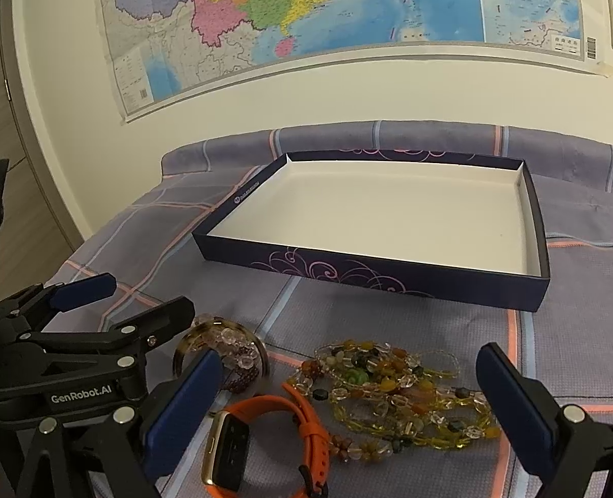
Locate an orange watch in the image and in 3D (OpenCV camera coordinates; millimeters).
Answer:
(264,458), at (-26, 110, 138)

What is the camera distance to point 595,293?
15.1cm

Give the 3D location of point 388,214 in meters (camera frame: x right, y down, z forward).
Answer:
(0.077, -0.033, 0.288)

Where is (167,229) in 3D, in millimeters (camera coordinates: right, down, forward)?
(-179, -26, 373)

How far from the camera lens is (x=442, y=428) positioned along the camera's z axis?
0.12m

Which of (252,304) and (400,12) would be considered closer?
(252,304)

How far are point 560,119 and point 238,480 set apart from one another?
48.4 centimetres

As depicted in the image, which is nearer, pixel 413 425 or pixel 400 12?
pixel 413 425

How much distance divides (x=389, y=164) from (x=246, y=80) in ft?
0.97

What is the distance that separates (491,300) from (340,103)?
35.6 centimetres

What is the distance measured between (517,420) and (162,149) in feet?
2.55

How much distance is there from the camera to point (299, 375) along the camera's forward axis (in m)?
0.17

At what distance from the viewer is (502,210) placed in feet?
0.83

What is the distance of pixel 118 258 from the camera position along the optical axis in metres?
0.36

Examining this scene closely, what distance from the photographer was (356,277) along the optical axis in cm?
21.9

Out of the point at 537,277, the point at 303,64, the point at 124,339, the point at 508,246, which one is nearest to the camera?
the point at 124,339

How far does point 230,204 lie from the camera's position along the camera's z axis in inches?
13.02

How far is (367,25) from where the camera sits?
329 mm

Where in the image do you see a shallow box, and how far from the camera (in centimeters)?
(371, 274), 21.0 centimeters
